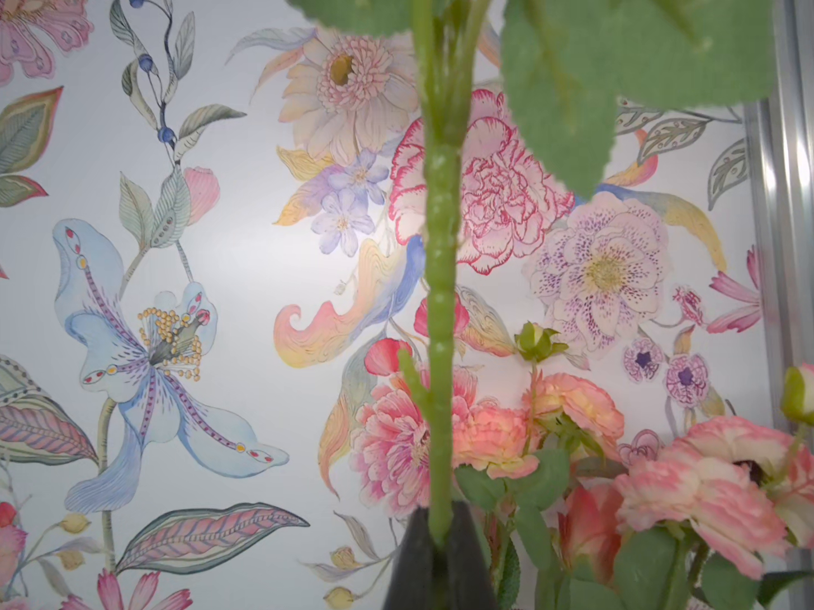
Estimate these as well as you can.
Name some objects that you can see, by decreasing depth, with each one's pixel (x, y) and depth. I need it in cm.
pink artificial flower: [741, 319]; 32.8 cm
pink artificial flower: [690, 303]; 32.7 cm
pink artificial flower: [687, 382]; 32.7 cm
pink artificial flower: [643, 358]; 32.7 cm
pink artificial flower: [646, 444]; 32.7 cm
pink artificial flower: [509, 201]; 32.5 cm
pink artificial flower: [203, 185]; 32.2 cm
pink artificial flower: [391, 443]; 32.2 cm
pink artificial flower: [590, 407]; 26.5 cm
pink artificial flower: [492, 439]; 25.4 cm
pink artificial flower: [588, 530]; 24.0 cm
pink artificial flower: [719, 499]; 18.0 cm

